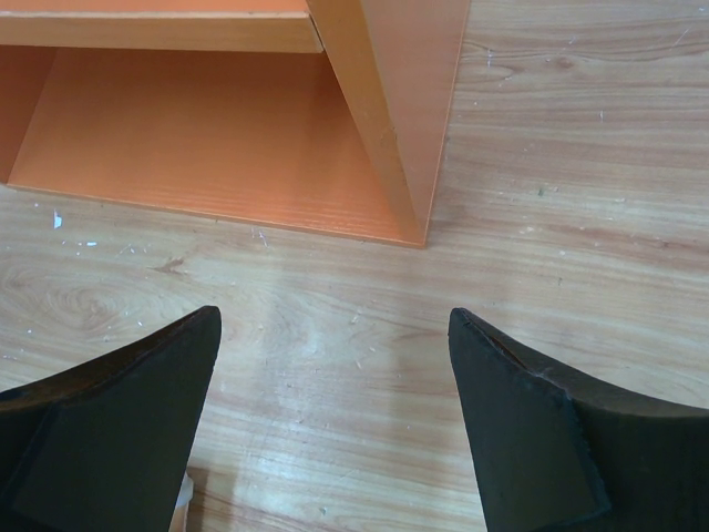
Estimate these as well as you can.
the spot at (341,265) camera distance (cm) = 27.5
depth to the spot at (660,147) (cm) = 24.7
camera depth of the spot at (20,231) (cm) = 34.3
